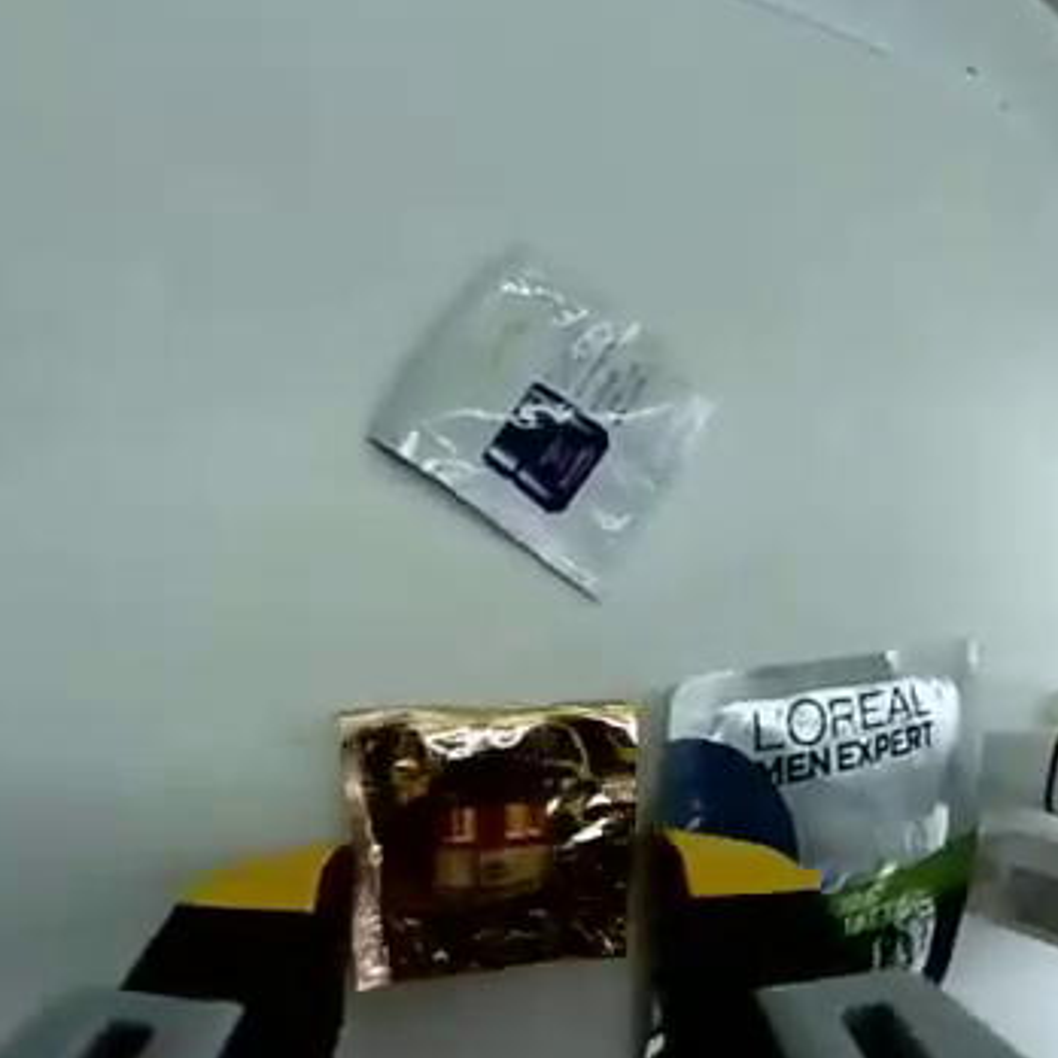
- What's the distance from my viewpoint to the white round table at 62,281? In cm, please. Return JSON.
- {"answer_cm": 13.2}
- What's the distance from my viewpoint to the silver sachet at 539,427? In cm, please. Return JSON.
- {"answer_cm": 14.0}
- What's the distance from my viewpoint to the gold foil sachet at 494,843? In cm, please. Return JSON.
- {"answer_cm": 12.7}
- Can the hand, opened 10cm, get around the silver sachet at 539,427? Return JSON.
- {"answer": true}
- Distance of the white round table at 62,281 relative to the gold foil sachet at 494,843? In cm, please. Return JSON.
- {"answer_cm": 17.3}
